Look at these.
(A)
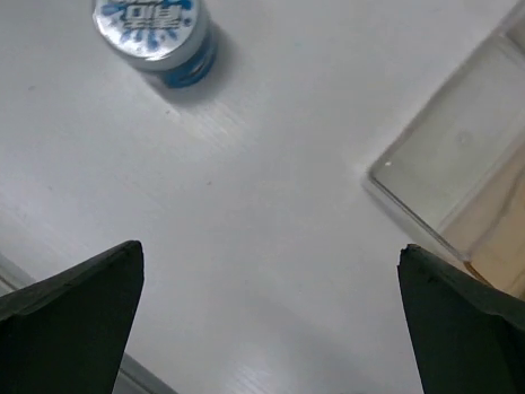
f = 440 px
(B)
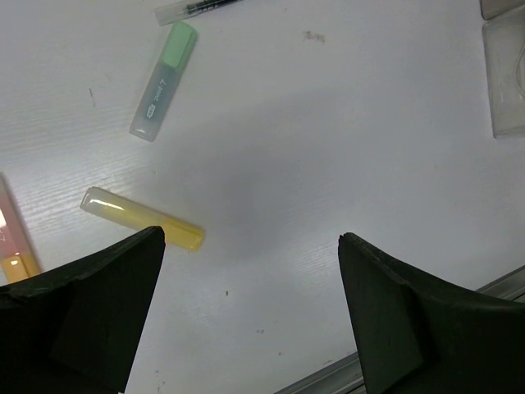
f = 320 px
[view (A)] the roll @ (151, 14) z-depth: 25.6 cm
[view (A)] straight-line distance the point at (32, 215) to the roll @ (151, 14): 17.5 cm
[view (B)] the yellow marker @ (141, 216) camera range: 31.2 cm
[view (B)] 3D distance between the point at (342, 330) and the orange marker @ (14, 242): 36.6 cm
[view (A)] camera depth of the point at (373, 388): 32.9 cm
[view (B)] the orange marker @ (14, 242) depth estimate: 28.4 cm
